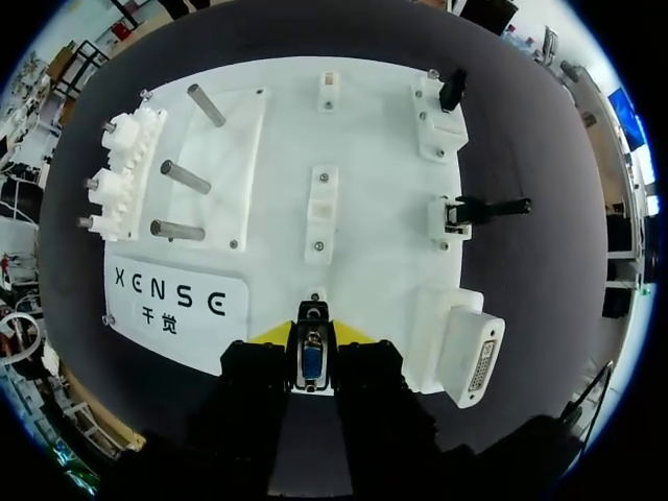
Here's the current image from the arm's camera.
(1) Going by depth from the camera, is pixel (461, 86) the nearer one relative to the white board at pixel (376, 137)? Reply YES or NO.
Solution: YES
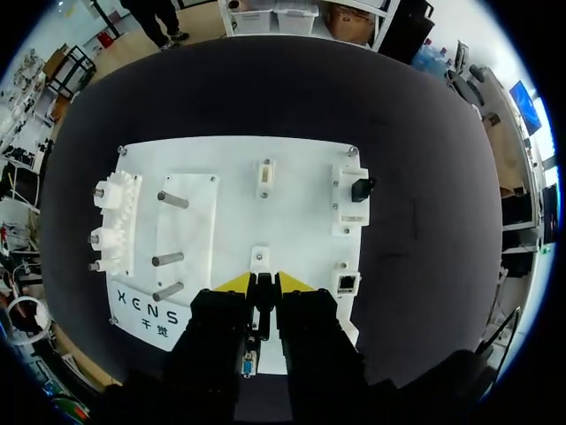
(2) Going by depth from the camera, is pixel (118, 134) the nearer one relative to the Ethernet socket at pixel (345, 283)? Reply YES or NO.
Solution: NO
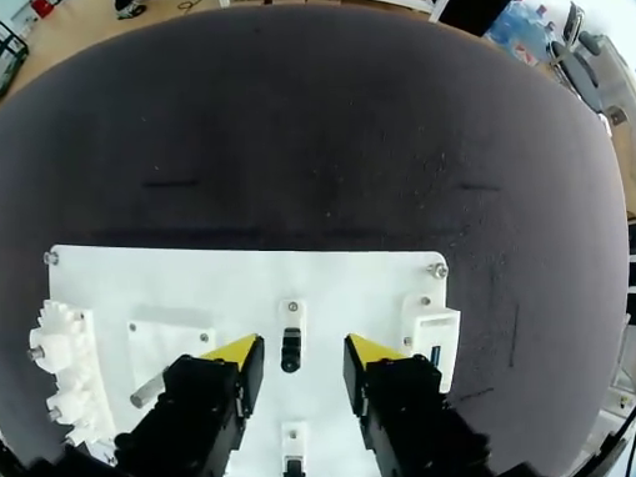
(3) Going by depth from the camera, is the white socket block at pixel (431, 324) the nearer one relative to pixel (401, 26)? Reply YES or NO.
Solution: YES
